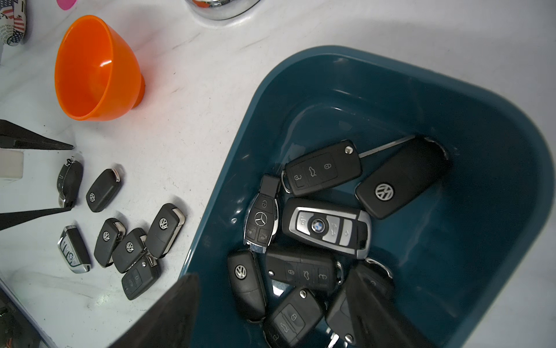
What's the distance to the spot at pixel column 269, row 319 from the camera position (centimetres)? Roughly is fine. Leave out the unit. 19
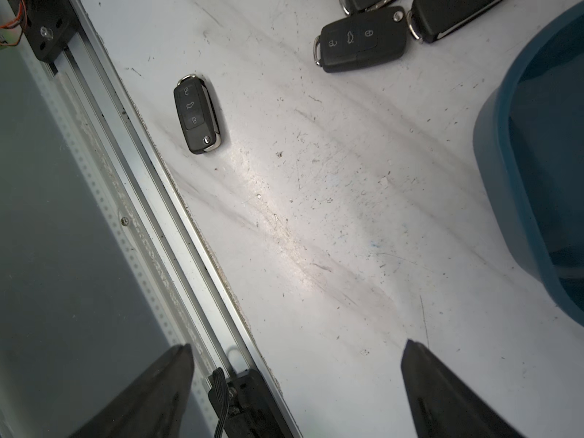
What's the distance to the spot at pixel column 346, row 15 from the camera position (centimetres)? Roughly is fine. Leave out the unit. 19
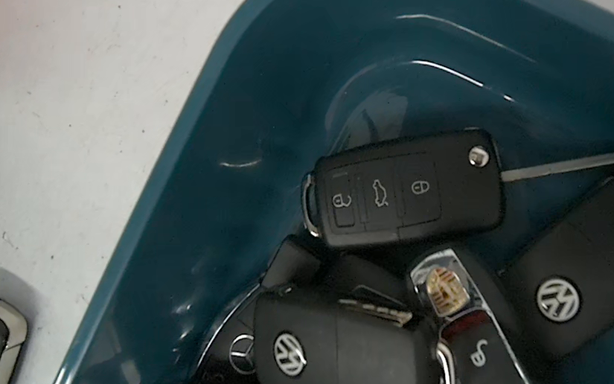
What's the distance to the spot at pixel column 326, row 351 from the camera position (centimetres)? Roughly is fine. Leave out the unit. 16
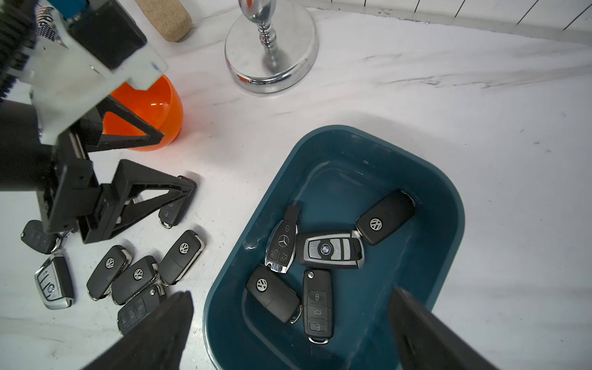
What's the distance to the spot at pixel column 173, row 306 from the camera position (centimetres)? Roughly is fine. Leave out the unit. 8
